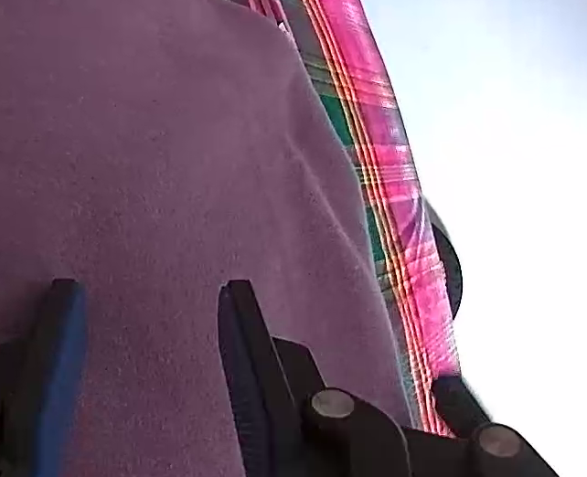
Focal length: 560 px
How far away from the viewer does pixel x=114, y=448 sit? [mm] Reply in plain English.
From the lens, pixel x=114, y=448 is about 134 mm away.

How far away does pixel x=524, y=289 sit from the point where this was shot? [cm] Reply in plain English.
Pixel x=524, y=289 lies at roughly 139.7 cm from the camera.

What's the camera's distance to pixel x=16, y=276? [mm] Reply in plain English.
The depth of pixel x=16, y=276 is 124 mm.

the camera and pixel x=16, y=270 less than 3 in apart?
No

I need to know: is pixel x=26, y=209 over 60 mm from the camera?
Yes

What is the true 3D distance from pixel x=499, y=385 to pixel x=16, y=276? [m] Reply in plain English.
Pixel x=16, y=276 lies at a distance from pixel x=499, y=385 of about 1.552 m.

